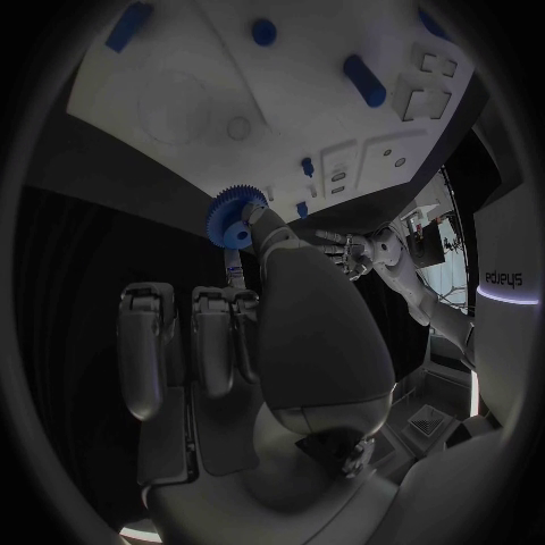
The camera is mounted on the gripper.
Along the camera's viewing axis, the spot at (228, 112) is 10.5cm out.
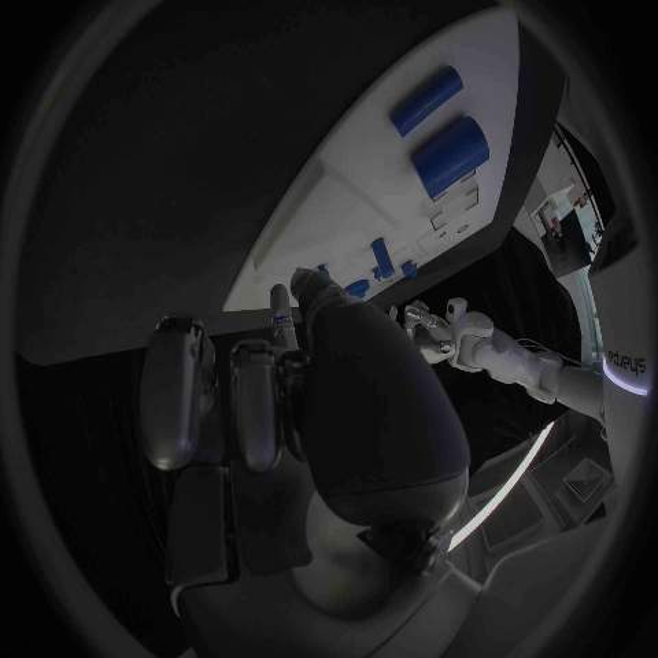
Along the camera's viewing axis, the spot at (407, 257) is 30.8cm out.
